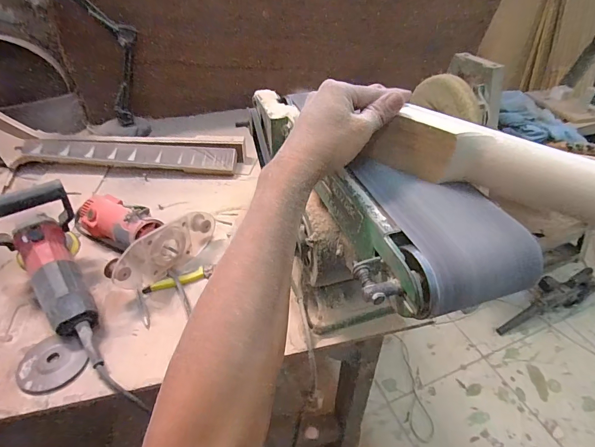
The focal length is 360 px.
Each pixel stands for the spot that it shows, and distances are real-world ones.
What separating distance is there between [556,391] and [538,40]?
1423mm

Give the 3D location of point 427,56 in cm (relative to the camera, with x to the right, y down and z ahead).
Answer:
(46.8, -59.7, 127.5)

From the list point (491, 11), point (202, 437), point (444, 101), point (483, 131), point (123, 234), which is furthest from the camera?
point (491, 11)

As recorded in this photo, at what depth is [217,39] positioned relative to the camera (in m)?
1.020

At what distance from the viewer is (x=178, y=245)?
61.6 centimetres

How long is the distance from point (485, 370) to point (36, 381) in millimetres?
1268

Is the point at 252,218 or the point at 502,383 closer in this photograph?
the point at 252,218

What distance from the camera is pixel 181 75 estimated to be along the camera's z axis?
1.036 m

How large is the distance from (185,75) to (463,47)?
0.976 meters

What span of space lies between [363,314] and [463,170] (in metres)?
0.274

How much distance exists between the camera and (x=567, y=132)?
108.9cm

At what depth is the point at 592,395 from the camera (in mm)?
1128

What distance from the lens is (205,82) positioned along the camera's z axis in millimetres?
1076

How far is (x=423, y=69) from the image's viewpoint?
1294 millimetres

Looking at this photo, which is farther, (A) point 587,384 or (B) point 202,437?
(A) point 587,384

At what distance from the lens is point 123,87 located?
96.1 centimetres

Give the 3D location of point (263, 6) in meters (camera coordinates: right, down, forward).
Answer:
(-0.095, -0.615, 1.009)

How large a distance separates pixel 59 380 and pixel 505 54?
1.982m

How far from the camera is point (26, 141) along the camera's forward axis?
0.855m

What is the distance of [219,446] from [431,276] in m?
0.188

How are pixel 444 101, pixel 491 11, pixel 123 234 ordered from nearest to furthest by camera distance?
pixel 123 234
pixel 444 101
pixel 491 11

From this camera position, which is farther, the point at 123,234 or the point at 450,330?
the point at 450,330

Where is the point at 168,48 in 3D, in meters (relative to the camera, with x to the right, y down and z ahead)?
(-0.357, -0.484, 0.984)
